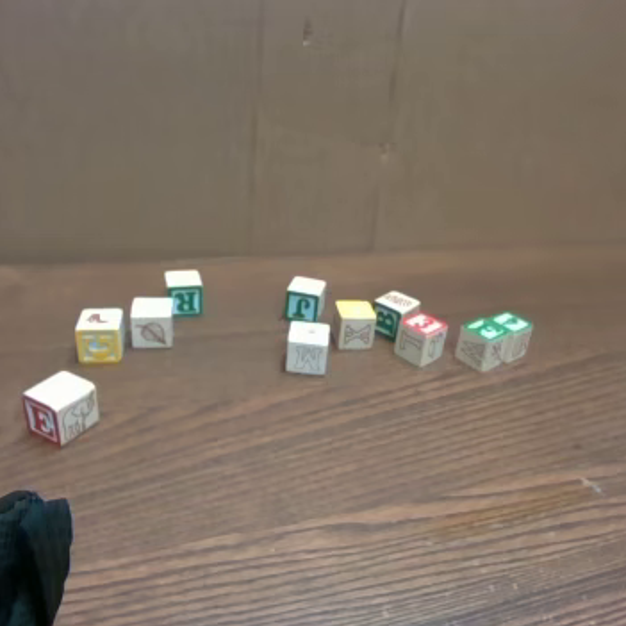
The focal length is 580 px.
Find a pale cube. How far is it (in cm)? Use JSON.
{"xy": [59, 402], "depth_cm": 33.8}
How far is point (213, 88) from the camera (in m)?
0.551
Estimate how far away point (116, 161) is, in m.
0.555
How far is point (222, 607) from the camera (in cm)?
26.8
